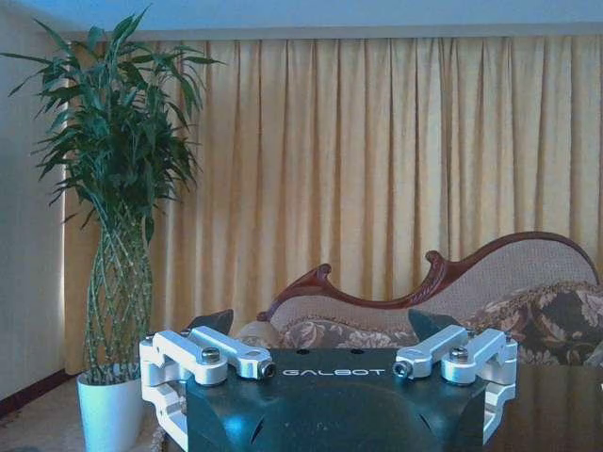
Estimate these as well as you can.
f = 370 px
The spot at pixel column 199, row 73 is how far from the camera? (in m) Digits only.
2.497
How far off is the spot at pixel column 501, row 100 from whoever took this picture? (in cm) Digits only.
241.0
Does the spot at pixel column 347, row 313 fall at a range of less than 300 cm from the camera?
yes
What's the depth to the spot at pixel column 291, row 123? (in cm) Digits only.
246.7
